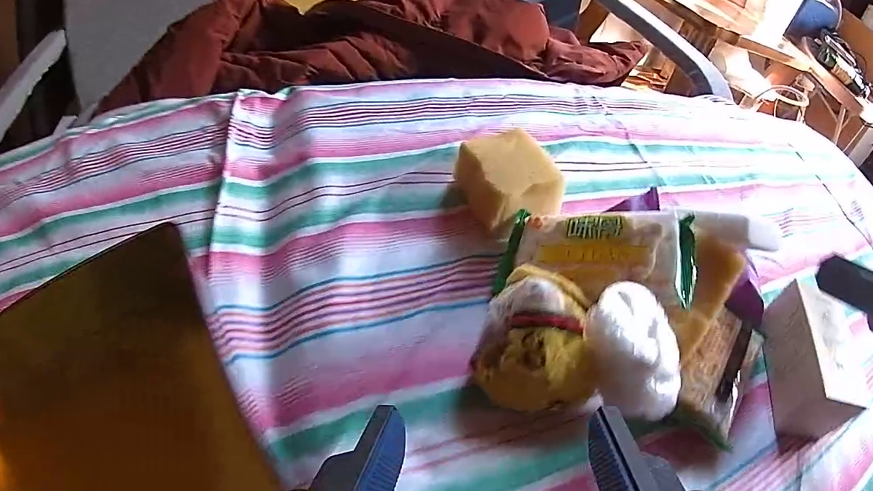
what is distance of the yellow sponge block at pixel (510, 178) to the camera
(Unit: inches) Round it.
11 in

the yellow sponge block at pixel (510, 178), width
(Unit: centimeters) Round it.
7 cm

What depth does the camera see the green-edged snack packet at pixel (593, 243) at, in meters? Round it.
0.24 m

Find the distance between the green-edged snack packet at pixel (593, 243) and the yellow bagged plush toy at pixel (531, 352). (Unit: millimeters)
79 mm

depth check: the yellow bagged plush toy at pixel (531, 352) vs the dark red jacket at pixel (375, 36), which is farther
the dark red jacket

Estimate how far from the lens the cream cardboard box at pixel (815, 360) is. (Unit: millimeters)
223 mm

